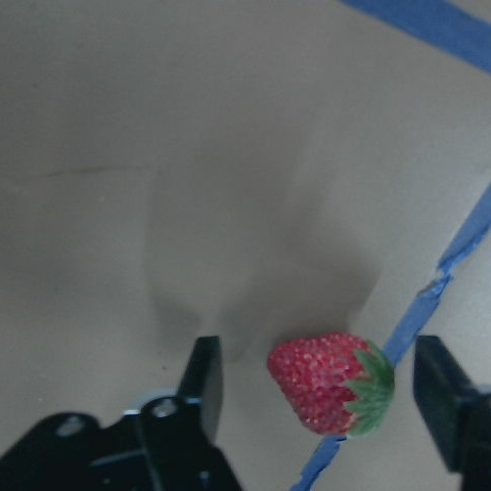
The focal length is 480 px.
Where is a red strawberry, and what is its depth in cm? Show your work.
Location: (335, 377)
Edge pixels: (278, 384), (393, 384)
Apparent span = 393 − 278 = 115 px
Physical span ≈ 3.5 cm
Distance = focal length × physical span / apparent span = 480 × 3.5 / 115 = 14.6 cm
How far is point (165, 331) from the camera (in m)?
0.149
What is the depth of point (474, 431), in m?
0.103
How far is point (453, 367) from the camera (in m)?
0.130
